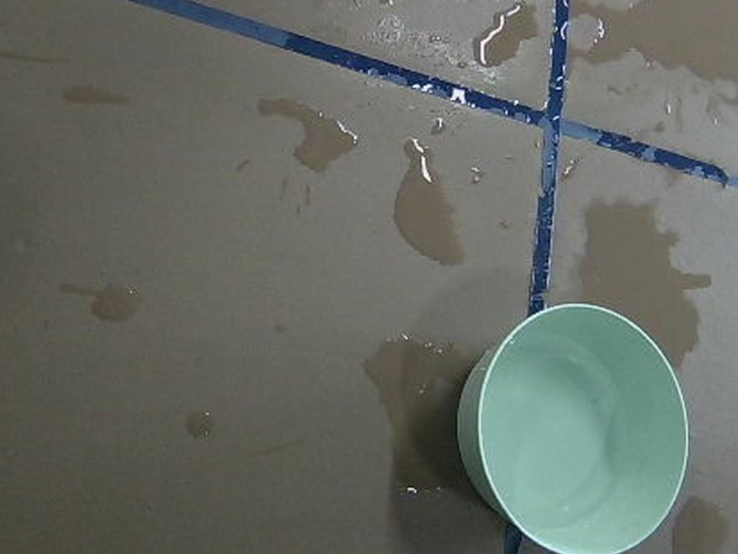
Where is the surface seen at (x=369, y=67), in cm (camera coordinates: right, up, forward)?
(0.0, 11.3, 44.1)

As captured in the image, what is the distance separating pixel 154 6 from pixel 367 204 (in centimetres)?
14.3

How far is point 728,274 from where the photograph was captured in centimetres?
50.6

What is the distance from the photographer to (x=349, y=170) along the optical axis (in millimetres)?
427

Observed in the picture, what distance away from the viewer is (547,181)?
47.0 cm

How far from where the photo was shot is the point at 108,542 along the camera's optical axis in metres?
0.359

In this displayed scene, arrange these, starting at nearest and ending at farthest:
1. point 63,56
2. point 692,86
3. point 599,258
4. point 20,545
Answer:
point 20,545, point 63,56, point 599,258, point 692,86

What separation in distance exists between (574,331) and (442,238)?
0.275 feet

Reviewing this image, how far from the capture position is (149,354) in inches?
14.85

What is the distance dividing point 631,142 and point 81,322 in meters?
0.328

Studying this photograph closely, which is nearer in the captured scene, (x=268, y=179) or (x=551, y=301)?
(x=268, y=179)

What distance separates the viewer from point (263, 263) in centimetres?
40.3

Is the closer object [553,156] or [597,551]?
[597,551]

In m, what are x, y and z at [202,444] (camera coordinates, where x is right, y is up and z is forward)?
(-0.075, -0.075, 0.379)

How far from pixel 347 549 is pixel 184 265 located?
153 millimetres

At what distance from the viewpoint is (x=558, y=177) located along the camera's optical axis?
0.473m

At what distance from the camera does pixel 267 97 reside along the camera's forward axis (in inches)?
16.45

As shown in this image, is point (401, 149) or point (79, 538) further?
point (401, 149)

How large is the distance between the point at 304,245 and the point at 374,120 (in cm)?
8.0

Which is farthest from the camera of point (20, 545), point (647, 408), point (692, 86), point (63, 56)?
point (692, 86)

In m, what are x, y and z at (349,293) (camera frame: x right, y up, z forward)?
(-0.010, -0.008, 0.416)

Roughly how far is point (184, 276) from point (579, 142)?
0.795 feet

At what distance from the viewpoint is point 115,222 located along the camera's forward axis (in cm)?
38.1
